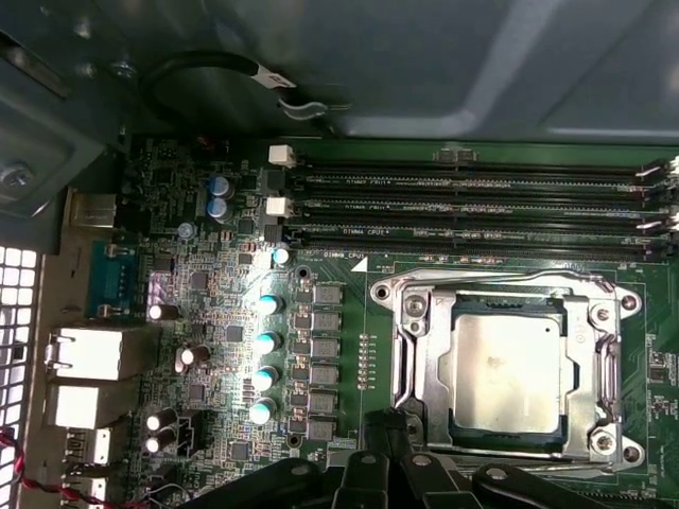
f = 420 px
Which lies at a shorter distance from the camera: point <326, 47> or point <476, 437>?
point <326, 47>
Quick sanity check: point <157, 275> more than 8.4 centimetres out from the camera?
yep
Which is further into the scene, point <500, 54> or point <510, 299>?
point <510, 299>
